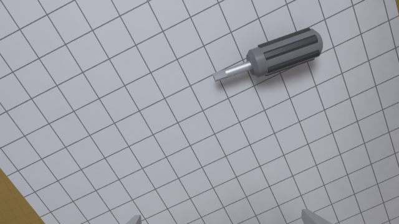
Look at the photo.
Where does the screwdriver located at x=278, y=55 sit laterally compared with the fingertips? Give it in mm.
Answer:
Right 49 mm
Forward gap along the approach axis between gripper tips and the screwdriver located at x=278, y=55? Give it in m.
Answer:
0.083 m
